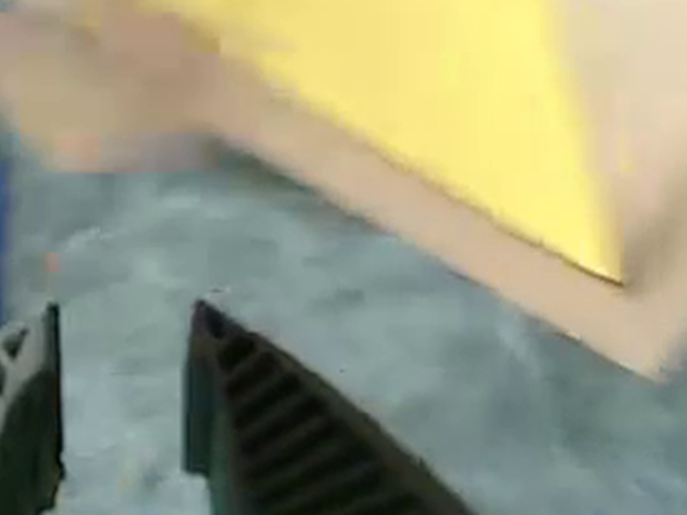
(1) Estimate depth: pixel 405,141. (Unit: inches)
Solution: 6.9
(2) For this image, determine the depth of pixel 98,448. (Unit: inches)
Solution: 7.9
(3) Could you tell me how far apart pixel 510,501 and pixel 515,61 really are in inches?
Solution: 2.9
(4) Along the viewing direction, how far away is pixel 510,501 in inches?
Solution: 7.8
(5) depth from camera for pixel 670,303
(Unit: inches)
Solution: 7.1
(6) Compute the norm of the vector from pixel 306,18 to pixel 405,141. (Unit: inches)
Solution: 1.0
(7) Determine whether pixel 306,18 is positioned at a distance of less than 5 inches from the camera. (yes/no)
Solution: No
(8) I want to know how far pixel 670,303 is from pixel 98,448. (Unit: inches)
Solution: 3.9
